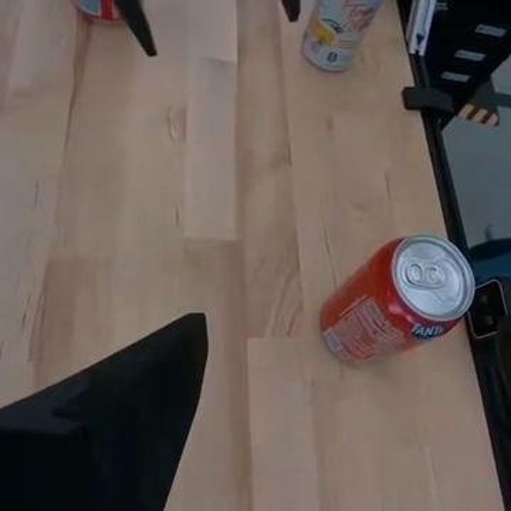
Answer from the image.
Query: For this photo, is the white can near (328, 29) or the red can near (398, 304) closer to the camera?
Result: red can
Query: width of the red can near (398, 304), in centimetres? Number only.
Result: 6.0
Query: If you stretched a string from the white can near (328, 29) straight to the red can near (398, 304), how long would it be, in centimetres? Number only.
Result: 29.7
